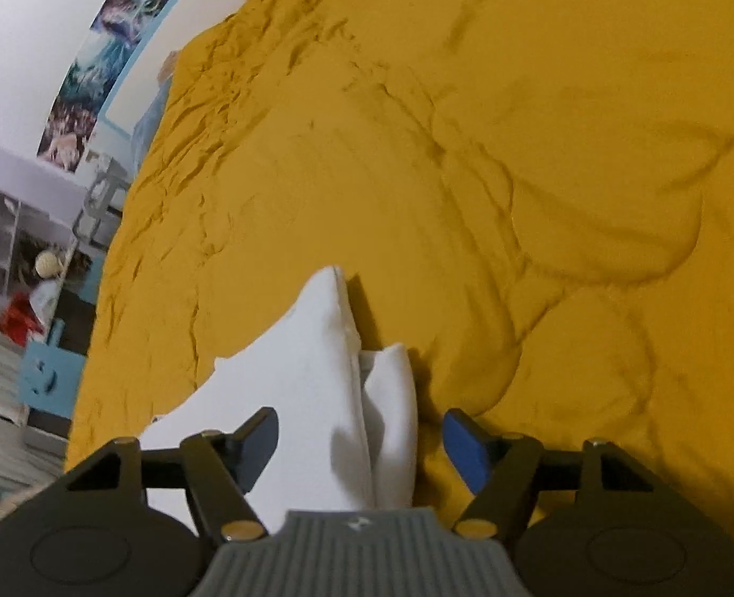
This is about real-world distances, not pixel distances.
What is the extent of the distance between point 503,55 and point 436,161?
10.3 centimetres

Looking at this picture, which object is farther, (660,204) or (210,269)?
(210,269)

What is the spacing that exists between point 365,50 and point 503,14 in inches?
8.06

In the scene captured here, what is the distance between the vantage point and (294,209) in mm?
352

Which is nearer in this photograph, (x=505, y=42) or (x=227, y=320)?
(x=505, y=42)

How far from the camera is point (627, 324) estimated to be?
12.5 cm

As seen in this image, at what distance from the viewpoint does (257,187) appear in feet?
1.48

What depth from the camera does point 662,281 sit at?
12.0 cm

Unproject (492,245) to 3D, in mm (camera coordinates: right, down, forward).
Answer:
(60, -26, 185)

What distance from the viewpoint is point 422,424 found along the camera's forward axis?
0.523ft

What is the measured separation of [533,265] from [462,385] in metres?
0.06

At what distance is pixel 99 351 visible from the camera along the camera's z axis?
908mm

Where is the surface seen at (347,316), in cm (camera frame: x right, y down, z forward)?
(-1.0, 0.9, 20.6)

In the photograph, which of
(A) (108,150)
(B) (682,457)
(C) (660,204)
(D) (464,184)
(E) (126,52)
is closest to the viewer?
(B) (682,457)

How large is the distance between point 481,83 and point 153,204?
108.0 centimetres

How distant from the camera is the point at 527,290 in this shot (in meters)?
0.16

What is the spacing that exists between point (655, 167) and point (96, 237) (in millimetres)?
2187

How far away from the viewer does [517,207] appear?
18.3 cm

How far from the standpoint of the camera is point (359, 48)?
433 millimetres

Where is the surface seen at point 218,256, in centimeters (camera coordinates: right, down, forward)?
(-17.6, -5.2, 45.4)

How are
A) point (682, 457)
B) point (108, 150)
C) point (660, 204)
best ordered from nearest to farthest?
point (682, 457) < point (660, 204) < point (108, 150)

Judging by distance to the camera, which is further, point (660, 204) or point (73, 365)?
point (73, 365)

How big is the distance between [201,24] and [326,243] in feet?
5.29
